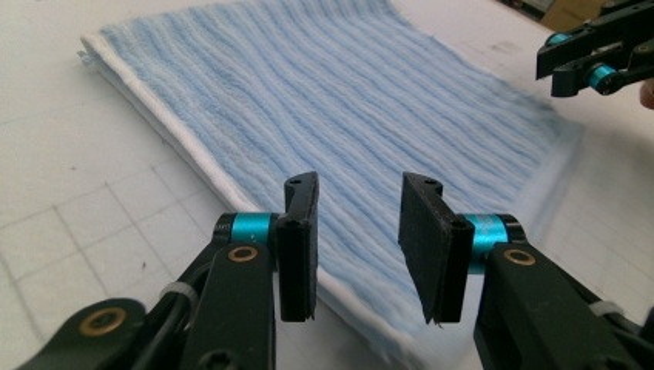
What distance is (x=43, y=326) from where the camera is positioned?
4.23 inches

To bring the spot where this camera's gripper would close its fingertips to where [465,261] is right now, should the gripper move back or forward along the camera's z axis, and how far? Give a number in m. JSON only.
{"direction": "back", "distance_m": 0.038}

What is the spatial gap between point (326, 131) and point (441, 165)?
74 millimetres

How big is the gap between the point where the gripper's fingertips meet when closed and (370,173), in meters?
0.077

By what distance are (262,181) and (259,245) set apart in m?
0.097

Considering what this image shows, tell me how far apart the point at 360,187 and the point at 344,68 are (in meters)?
0.115

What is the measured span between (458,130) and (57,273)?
23.4cm

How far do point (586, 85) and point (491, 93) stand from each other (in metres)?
0.071

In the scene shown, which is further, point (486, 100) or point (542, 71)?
point (486, 100)

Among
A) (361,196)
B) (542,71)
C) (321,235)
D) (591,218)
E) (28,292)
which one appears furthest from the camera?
(542,71)

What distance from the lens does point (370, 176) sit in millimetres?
187

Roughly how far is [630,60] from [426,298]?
24.7cm

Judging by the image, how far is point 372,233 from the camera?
6.40 inches

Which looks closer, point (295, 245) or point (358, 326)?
point (295, 245)

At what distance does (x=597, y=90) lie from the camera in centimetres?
22.1

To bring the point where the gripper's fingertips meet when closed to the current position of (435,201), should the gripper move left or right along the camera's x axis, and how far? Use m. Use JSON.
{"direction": "right", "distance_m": 0.019}

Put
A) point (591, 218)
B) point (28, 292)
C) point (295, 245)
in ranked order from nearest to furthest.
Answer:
point (295, 245)
point (28, 292)
point (591, 218)

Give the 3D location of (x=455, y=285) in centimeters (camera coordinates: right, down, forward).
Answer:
(3.0, 2.3, 7.7)

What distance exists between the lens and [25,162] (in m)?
0.142

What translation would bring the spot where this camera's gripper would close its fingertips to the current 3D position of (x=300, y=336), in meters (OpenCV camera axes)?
(-0.020, 0.049, 0.011)

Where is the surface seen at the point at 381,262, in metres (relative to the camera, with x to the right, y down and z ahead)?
(0.025, 0.036, 0.153)

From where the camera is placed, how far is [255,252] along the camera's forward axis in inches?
2.76

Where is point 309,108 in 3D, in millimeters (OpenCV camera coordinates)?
(-11, -48, 211)

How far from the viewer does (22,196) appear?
13.3 centimetres

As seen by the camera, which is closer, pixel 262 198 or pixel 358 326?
pixel 358 326

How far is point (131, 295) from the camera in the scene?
0.120m

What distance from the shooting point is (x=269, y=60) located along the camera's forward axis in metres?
0.237
